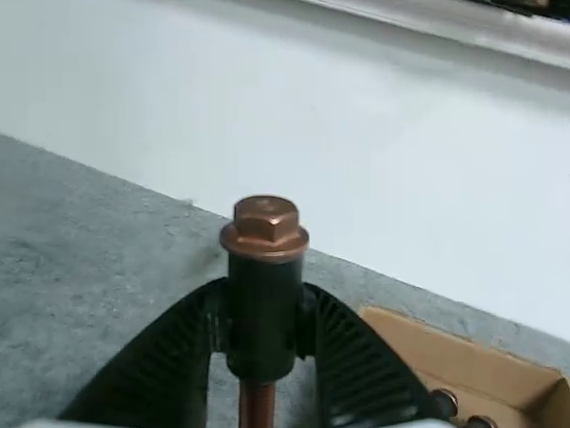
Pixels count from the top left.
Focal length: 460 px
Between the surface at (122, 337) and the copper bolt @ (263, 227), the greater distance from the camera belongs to the surface at (122, 337).
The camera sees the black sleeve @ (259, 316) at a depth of twelve centimetres.
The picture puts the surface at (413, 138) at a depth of forty-four centimetres.
